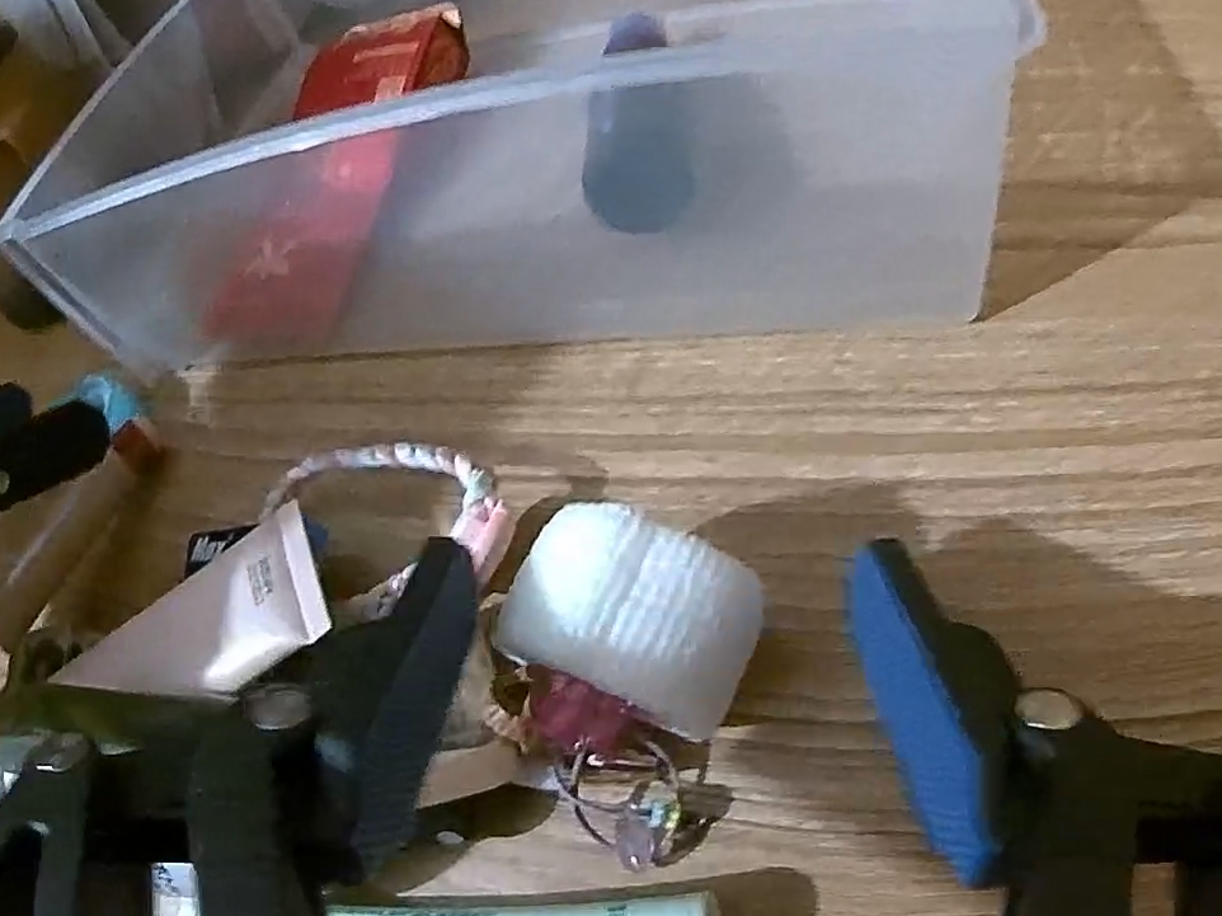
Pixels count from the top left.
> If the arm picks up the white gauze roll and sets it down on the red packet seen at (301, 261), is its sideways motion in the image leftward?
yes
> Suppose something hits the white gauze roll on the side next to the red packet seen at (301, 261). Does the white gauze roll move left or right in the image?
right
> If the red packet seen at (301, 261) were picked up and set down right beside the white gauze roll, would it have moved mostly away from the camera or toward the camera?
toward the camera
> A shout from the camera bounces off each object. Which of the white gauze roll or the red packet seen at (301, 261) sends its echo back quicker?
the white gauze roll
